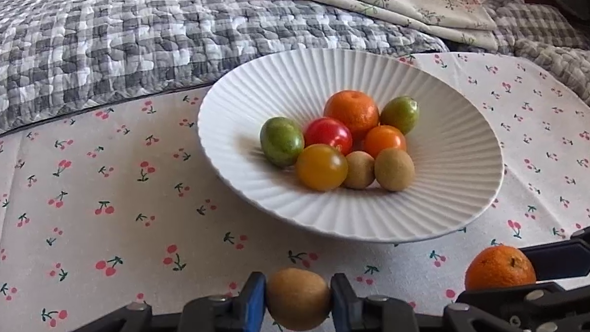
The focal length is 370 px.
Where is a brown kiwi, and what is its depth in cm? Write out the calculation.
Position in the image: (297, 306)
Endpoints: (298, 268), (298, 331)
Apparent size = 331 − 268 = 63 px
Physical size ≈ 2.5 cm
Depth = focal length × physical size ÷ apparent size = 370 × 2.5 ÷ 63 = 14.7 cm
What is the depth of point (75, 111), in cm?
30.0
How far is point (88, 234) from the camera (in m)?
0.214
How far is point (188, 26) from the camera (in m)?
0.336
